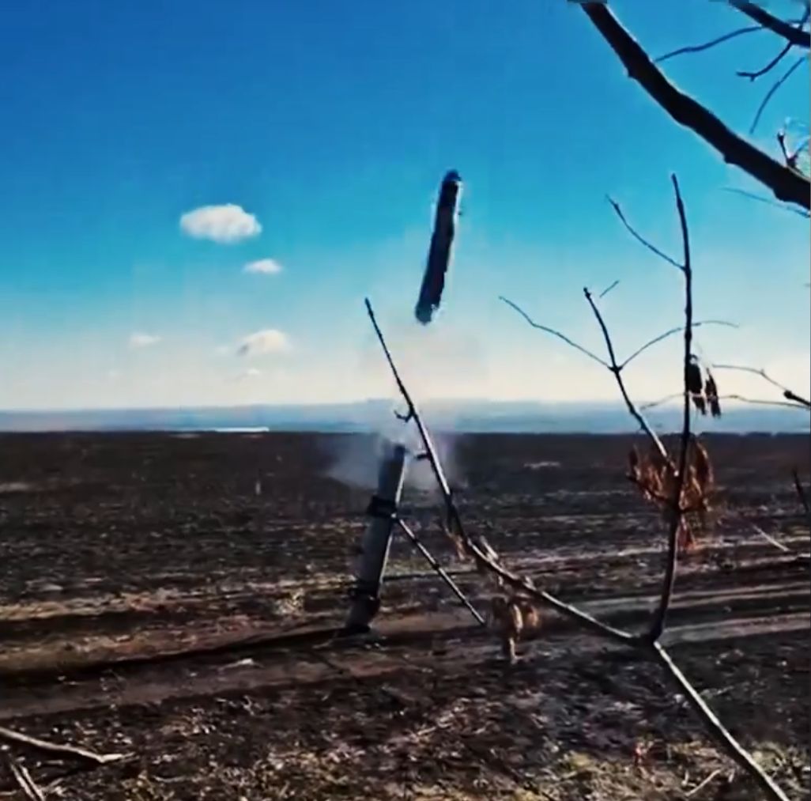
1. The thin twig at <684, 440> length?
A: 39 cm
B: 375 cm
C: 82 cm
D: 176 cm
C: 82 cm
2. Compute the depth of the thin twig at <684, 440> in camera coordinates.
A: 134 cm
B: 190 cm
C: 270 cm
C: 270 cm
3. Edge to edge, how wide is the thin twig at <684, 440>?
1 cm
